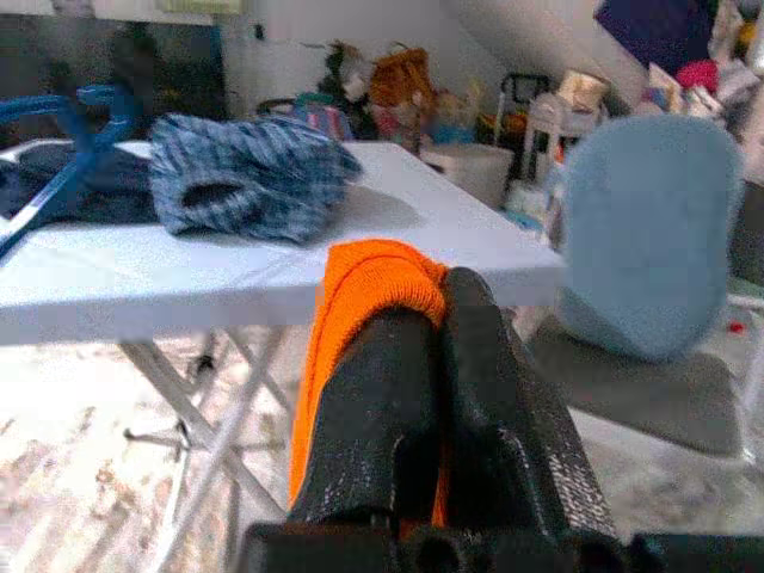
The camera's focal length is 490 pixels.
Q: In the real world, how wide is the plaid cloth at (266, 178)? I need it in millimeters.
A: Maybe 215 mm.
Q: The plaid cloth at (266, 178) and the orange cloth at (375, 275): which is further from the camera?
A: It would be the plaid cloth.
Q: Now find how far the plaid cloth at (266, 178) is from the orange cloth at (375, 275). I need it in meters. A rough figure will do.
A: About 0.48 m, straight-line.
